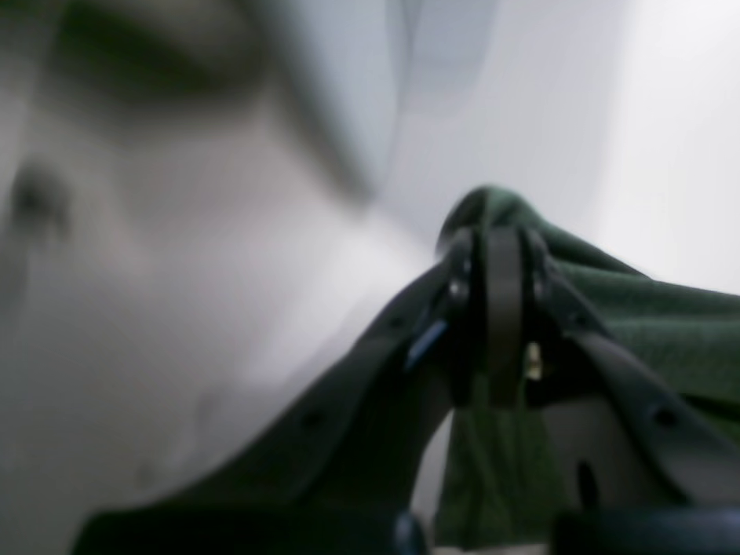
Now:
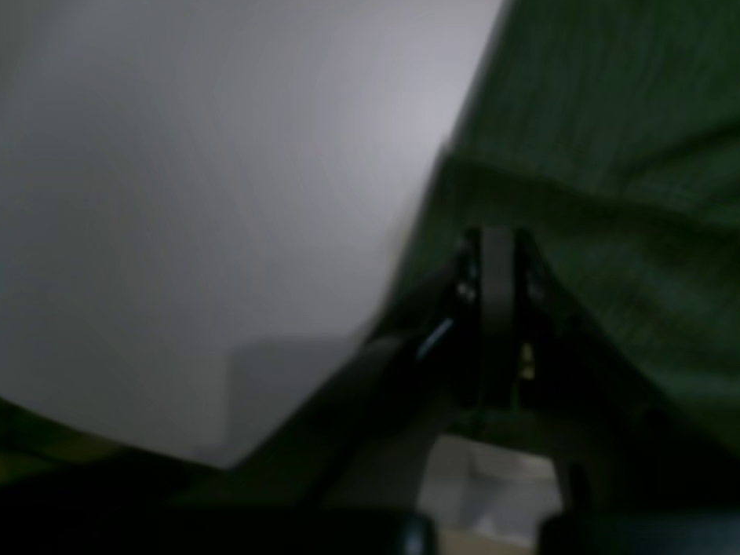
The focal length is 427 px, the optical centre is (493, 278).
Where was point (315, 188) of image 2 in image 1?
out of view
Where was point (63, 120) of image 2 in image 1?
out of view
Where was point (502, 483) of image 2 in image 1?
out of view
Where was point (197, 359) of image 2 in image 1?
out of view
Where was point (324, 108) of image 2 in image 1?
out of view
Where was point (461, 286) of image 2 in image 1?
on the gripper
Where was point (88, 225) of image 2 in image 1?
out of view
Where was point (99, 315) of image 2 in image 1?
out of view
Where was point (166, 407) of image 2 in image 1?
out of view
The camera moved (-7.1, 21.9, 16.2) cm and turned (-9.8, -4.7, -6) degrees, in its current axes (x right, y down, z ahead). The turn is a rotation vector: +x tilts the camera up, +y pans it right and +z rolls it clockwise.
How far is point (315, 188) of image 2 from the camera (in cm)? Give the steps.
Same point in image 1: out of view, so can't triangulate
Estimated depth ≈ 16.2 cm
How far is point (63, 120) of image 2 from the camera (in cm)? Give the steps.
Same point in image 1: out of view, so can't triangulate
Estimated depth ≈ 17.4 cm
